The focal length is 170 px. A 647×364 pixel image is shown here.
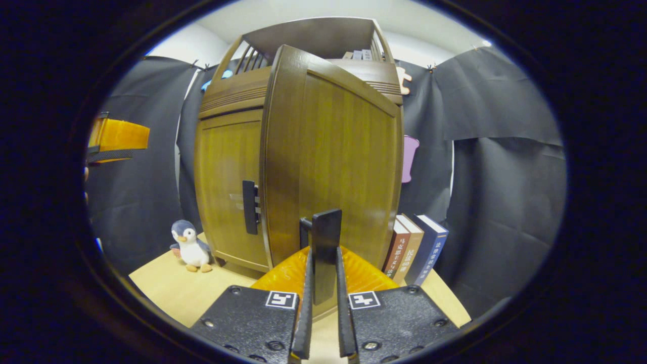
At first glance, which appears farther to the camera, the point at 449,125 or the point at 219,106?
the point at 449,125

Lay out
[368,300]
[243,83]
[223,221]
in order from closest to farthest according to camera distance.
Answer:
[368,300] → [243,83] → [223,221]

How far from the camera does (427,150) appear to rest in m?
0.894

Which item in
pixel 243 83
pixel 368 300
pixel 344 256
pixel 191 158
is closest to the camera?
pixel 368 300

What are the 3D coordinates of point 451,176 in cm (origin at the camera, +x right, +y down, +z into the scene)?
(88.6, -7.1, 88.4)

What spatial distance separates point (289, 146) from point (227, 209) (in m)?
0.368

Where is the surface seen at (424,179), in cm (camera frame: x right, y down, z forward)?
(66.5, -4.5, 93.6)

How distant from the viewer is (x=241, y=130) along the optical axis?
339 mm

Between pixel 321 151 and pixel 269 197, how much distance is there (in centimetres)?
8.0

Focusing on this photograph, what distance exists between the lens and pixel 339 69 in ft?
0.526

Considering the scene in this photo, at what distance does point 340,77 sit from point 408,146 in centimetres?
90.1

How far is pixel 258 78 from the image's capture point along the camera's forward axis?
31.1 centimetres

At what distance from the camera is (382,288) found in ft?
0.246

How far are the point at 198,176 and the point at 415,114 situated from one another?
3.916 feet

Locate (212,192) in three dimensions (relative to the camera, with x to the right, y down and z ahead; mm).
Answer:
(-324, 22, 386)

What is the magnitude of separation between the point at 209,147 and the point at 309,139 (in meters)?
0.375

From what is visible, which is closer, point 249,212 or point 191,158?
point 249,212

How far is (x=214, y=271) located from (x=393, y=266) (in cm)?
66.7

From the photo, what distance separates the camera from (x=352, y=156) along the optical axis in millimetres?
209

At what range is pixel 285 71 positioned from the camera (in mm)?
113

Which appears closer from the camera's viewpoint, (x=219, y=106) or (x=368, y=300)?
(x=368, y=300)

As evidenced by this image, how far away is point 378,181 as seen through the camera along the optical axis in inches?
10.55

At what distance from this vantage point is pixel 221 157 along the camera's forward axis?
0.360 m
